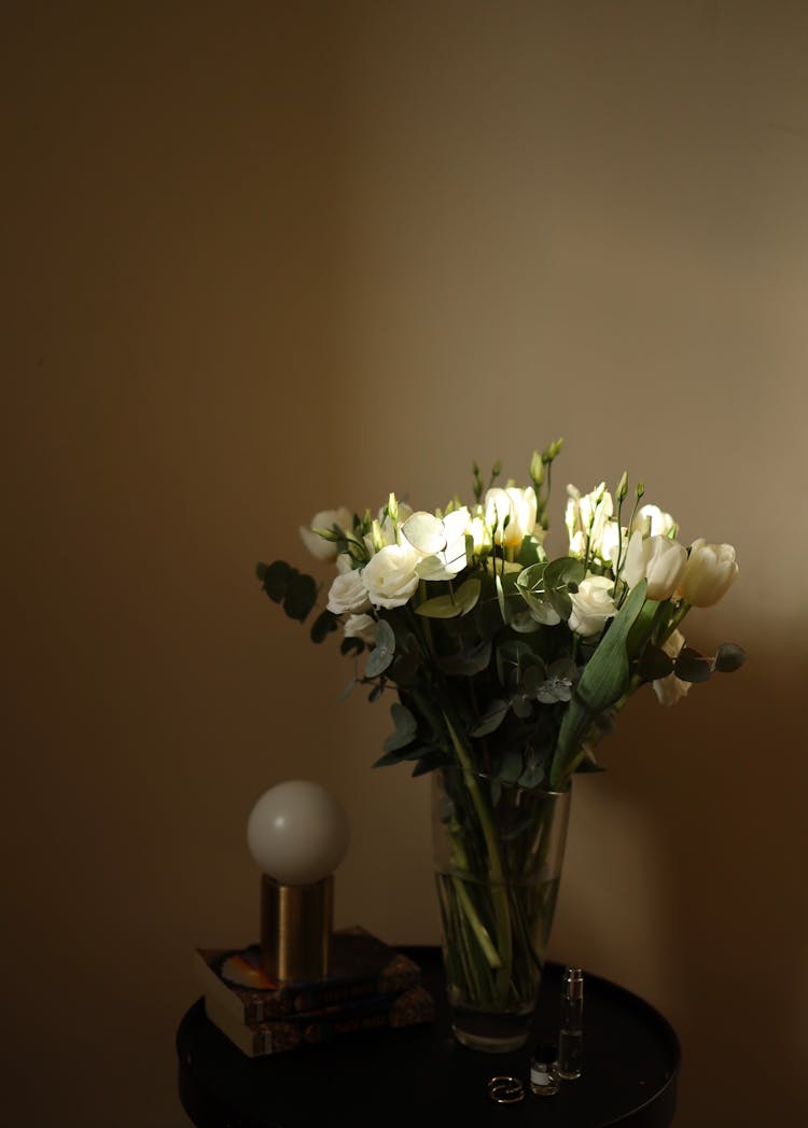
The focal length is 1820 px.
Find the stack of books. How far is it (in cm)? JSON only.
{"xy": [316, 1001], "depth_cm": 179.0}
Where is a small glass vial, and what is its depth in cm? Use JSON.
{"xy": [571, 1025], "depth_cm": 173.7}
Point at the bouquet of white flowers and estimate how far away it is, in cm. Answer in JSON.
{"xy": [505, 679], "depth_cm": 175.1}
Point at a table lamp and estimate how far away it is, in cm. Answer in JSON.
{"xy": [297, 877], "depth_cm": 178.3}
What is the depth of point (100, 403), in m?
2.03
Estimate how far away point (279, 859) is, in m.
1.77
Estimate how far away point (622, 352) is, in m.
2.08
